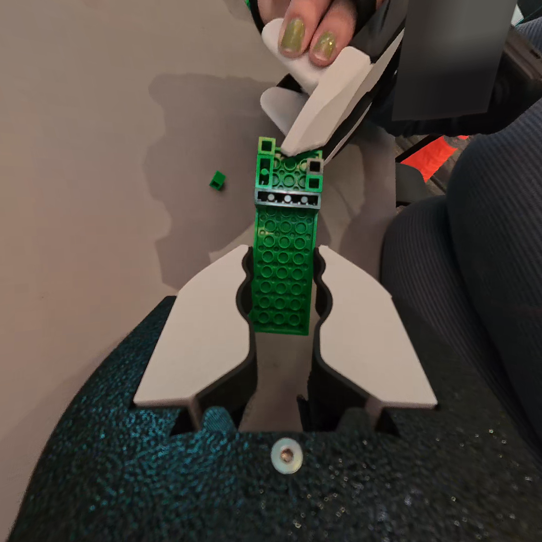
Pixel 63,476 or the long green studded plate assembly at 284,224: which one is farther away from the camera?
My answer is the long green studded plate assembly at 284,224.
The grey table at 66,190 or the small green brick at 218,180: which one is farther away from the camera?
My answer is the small green brick.
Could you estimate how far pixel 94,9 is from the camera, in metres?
Around 0.201 metres.
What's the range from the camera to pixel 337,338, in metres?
Looks like 0.078 metres.
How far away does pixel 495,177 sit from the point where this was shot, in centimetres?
Somewhere near 19.7 centimetres.
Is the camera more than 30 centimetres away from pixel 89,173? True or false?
false
